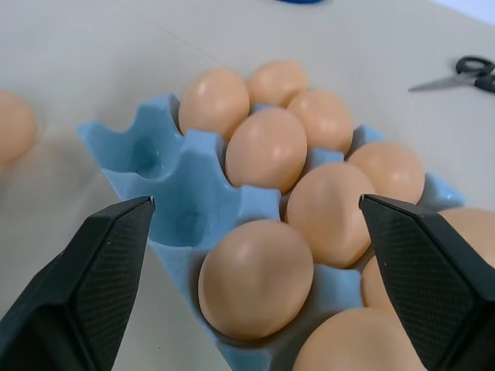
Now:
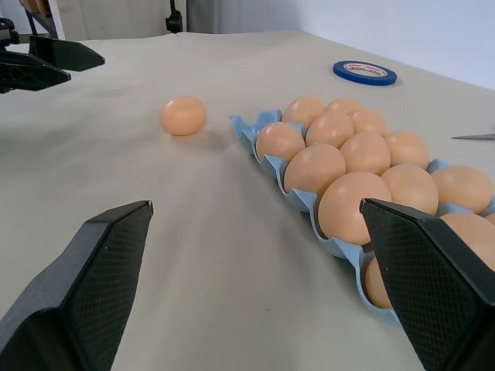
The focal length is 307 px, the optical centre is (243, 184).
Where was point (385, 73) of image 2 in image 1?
out of view
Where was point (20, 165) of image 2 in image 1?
out of view
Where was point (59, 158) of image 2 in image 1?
out of view
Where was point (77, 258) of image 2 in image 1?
on the gripper
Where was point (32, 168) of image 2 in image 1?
out of view
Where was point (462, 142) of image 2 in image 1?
[422, 96]
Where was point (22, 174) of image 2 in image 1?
out of view
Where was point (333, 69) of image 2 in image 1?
out of view
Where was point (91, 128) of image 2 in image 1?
out of view
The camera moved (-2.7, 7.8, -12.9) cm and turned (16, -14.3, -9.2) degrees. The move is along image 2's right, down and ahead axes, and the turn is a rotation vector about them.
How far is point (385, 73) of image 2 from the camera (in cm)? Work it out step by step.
Same point in image 1: out of view, so can't triangulate
Depth ≈ 58.8 cm
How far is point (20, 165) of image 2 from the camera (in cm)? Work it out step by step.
Same point in image 1: out of view, so can't triangulate
Depth ≈ 27.1 cm
